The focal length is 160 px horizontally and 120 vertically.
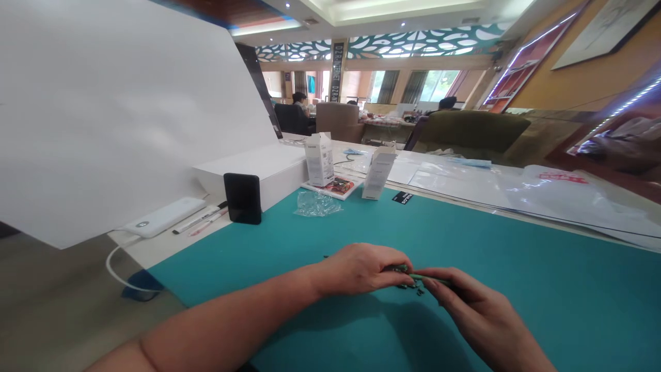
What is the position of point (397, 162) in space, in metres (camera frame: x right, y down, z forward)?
(0.387, -0.182, 0.922)

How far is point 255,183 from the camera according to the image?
373mm

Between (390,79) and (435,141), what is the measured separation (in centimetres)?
598.6

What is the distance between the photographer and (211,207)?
46.6 cm

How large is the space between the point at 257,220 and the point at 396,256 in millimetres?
338

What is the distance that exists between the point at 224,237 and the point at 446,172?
3.177ft

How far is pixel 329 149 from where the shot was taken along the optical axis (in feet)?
1.736

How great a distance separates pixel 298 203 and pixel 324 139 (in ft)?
0.888

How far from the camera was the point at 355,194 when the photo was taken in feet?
1.848

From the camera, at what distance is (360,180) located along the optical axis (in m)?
0.659

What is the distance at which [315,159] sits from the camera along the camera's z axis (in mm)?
509

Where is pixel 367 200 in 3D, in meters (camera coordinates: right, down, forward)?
(0.124, 0.061, 0.537)

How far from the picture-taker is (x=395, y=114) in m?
3.596

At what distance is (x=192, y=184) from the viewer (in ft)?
1.672

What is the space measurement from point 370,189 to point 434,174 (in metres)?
0.482

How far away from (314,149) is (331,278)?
42.4 cm

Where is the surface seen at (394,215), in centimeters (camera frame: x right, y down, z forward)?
(19.1, 11.4, 47.7)

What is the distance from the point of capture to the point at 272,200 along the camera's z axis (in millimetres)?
553
